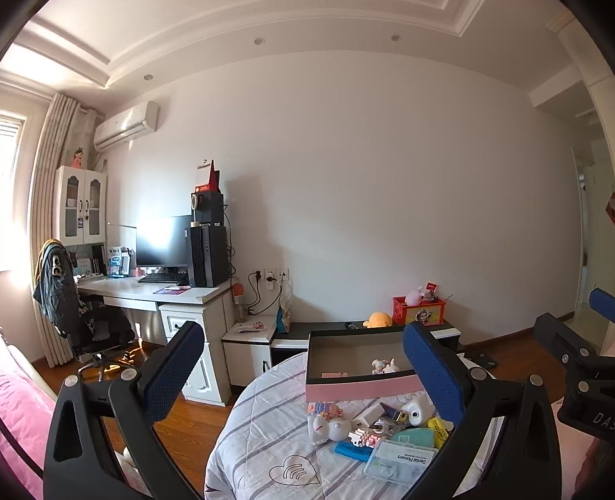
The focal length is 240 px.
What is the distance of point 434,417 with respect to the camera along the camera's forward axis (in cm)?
28.3

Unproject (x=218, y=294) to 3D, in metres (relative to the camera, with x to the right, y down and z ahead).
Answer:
(-0.532, 0.267, 1.358)

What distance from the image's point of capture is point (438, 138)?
4.989ft

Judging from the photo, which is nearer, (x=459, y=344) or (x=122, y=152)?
(x=459, y=344)

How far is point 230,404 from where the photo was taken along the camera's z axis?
121.0 centimetres

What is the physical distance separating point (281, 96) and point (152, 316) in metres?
2.145

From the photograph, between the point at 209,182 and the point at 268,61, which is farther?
the point at 268,61

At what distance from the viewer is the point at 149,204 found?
1.679 meters

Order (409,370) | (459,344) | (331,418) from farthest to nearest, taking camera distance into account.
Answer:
1. (459,344)
2. (409,370)
3. (331,418)

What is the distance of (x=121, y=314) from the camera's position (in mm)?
1336

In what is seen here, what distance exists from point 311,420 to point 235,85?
84.94 inches

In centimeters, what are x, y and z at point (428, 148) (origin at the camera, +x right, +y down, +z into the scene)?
(91.9, -76.6, 153.1)

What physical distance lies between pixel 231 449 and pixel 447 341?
1.404m

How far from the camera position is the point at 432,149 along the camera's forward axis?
1.531m

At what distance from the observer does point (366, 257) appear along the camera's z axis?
1594 mm

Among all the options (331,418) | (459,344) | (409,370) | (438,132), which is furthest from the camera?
(438,132)

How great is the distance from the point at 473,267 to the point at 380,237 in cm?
83.7

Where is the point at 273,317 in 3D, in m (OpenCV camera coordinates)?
(-0.230, 0.458, 1.575)

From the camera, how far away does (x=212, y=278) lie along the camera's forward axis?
1.333 m

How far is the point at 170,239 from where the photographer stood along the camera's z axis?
59.53 inches

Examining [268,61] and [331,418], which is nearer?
[331,418]

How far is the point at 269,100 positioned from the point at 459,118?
157.3 cm

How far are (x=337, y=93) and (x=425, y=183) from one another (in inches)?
37.16
